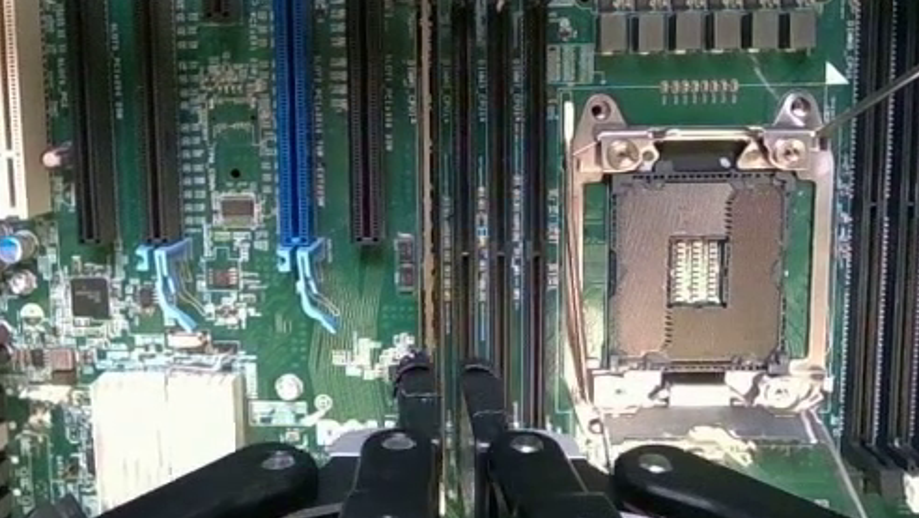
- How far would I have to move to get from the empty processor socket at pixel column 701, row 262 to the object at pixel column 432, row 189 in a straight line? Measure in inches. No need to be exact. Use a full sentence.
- The empty processor socket at pixel column 701, row 262 and the object at pixel column 432, row 189 sit about 3 inches from each other.
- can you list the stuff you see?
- there's a cpu socket in a metal frame, long black slots, a blue slot, light blue clips, small chips and black gripper fingers.
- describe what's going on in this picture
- a black gripper is reaching in from the bottom over a green computer motherboard. its fingertips are close to a group of long narrow slots in the middle. there's an open cpu socket on the right, with black and blue expansion slots on the left.
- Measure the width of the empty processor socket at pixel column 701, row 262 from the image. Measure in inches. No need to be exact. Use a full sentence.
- From the image, the width of the empty processor socket at pixel column 701, row 262 is estimated at 2 inches.
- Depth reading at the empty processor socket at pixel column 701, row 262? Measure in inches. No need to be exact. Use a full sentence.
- In this image, the depth of the empty processor socket at pixel column 701, row 262 is roughly 8 inches.
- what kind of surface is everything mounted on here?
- it's all mounted on a green circuit board.
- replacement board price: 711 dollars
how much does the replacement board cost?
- the replacement board costs 711 dollars.
